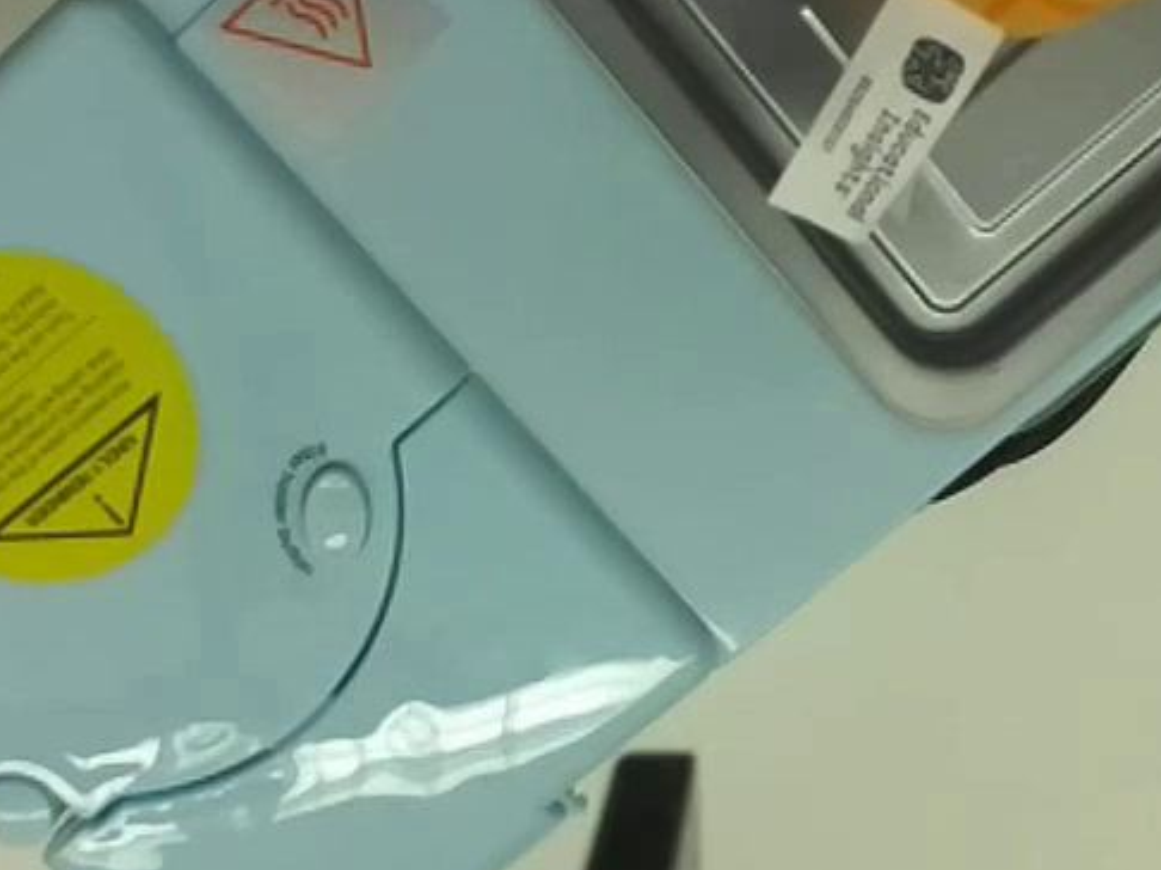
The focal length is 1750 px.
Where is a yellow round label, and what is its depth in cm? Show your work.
Pixel: (20, 407)
Endpoints: (23, 254), (23, 581)
Span in pixels = 581 - 254 = 327 px
Actual span ≈ 6.4 cm
Depth = focal length * actual span / span in pixels = 1750 * 6.4 / 327 = 34.3 cm
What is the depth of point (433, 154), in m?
0.331
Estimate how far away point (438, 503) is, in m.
0.346
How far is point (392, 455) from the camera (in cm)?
34.2
